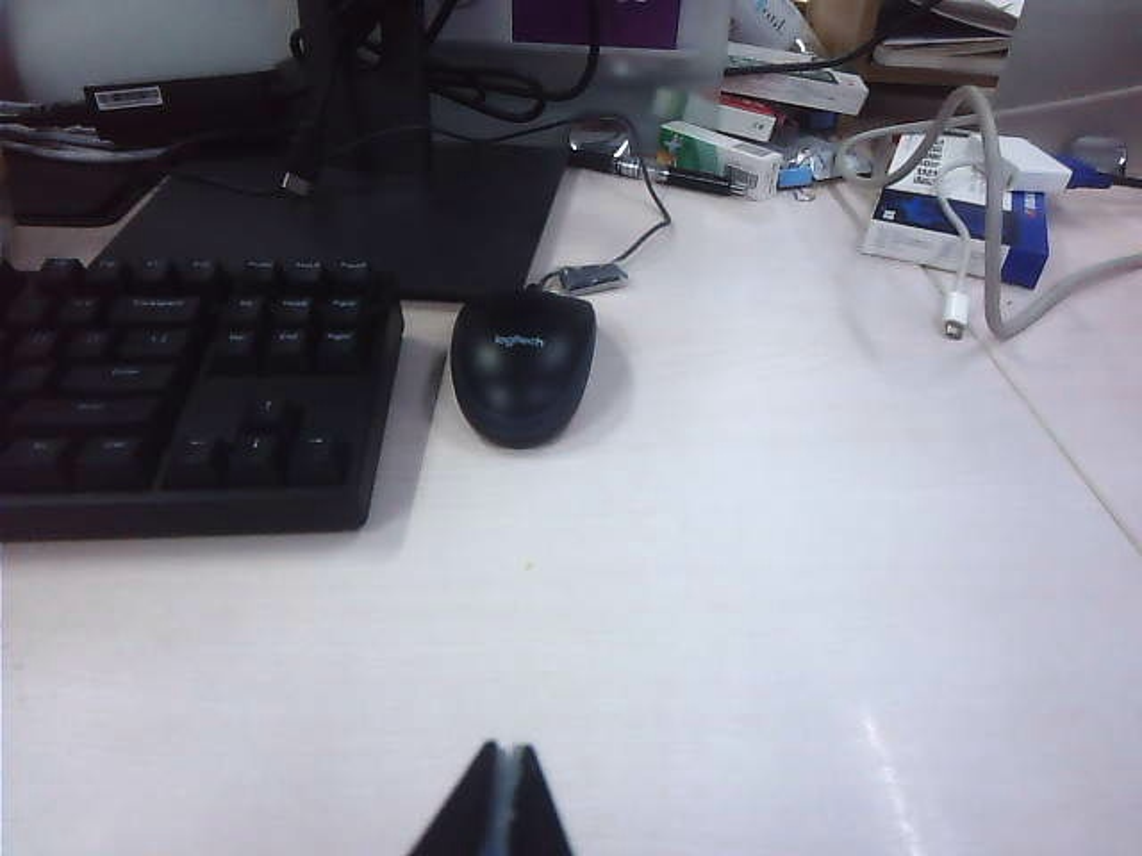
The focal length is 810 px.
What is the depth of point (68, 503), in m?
0.263
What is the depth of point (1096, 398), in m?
0.376
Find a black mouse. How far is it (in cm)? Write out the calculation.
Position in the image: (525, 361)
Edges: (450, 367), (591, 367)
Apparent span = 591 − 450 = 141 px
Real span ≈ 5.8 cm
Distance = focal length × real span ÷ apparent span = 810 × 5.8 ÷ 141 = 33.3 cm
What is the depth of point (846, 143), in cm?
59.3
